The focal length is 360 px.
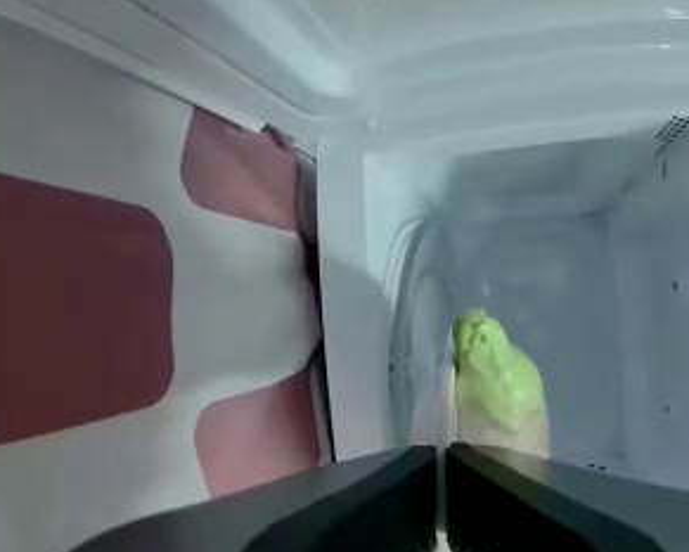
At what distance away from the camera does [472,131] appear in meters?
0.15

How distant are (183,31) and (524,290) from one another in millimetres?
383

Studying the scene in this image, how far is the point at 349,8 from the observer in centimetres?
10.0

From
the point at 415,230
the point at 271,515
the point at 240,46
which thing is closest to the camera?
the point at 271,515

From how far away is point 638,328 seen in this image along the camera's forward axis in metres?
0.26

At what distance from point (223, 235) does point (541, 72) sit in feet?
0.48

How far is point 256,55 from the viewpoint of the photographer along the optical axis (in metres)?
0.10

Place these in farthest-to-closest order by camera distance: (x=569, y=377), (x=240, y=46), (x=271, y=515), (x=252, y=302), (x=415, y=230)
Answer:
(x=569, y=377) > (x=415, y=230) > (x=252, y=302) > (x=240, y=46) > (x=271, y=515)

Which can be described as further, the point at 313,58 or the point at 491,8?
the point at 313,58

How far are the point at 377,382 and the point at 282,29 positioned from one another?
156 millimetres

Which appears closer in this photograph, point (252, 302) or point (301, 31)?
point (301, 31)

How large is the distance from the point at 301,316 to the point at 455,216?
22.2cm

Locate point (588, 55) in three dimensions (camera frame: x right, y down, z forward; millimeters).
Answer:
(85, -82, 97)

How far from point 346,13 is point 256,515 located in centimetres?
14.3

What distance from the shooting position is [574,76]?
0.11 m

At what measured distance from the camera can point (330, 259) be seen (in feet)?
0.60

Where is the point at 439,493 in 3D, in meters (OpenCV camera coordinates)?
(0.028, 0.071, 0.102)

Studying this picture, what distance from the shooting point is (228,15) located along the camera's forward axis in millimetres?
86

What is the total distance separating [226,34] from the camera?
0.09 meters

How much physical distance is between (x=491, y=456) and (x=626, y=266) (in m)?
0.29

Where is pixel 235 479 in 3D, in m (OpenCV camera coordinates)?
(-0.048, 0.085, 0.142)

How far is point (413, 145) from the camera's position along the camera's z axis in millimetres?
171

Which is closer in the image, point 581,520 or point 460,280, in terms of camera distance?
point 581,520
